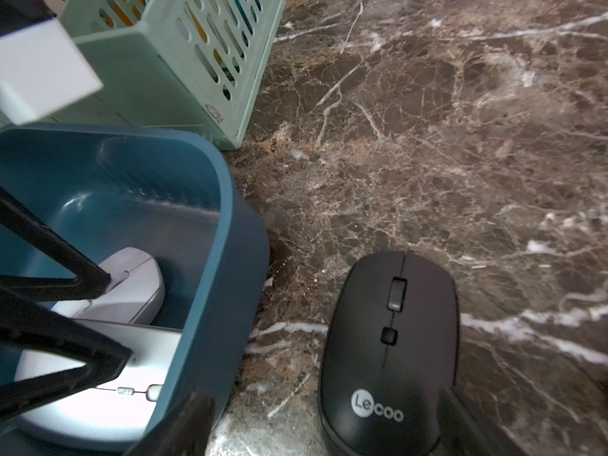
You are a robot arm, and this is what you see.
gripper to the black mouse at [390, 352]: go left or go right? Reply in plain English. I'd say right.
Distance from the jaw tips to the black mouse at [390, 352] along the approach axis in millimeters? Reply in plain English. Around 23 mm forward.
